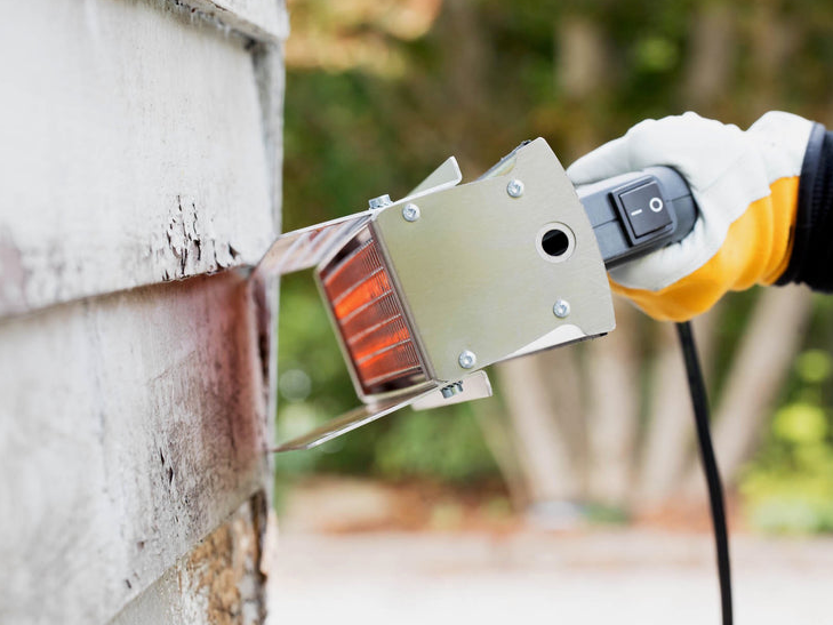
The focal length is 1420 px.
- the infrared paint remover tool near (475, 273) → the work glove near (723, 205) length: 16.7 cm
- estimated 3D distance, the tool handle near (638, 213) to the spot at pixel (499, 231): 10.3 cm
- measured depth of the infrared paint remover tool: 62.0 cm
